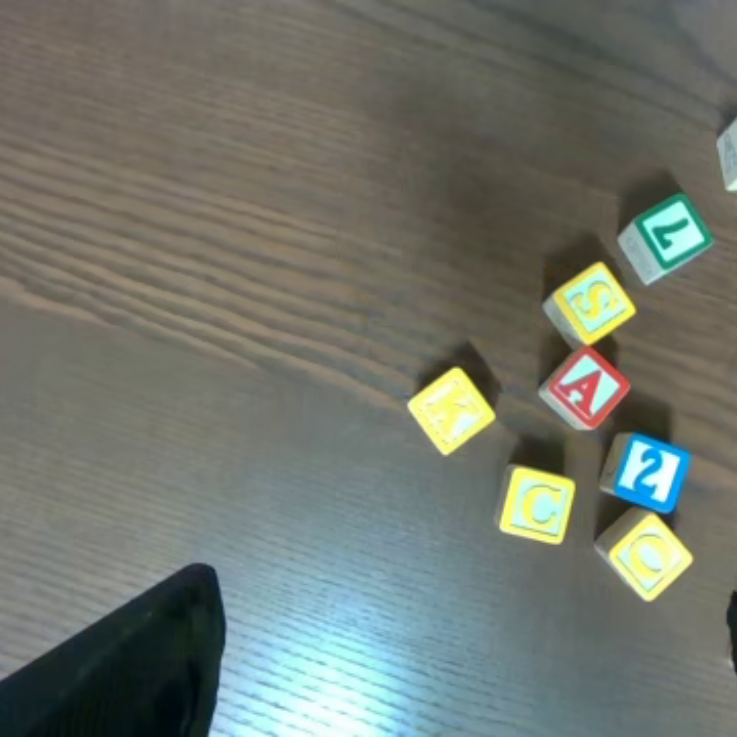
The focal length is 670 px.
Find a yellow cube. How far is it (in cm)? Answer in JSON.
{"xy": [451, 410], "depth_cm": 30.5}
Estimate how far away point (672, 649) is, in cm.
33.0
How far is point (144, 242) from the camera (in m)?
0.335
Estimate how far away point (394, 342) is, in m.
0.337
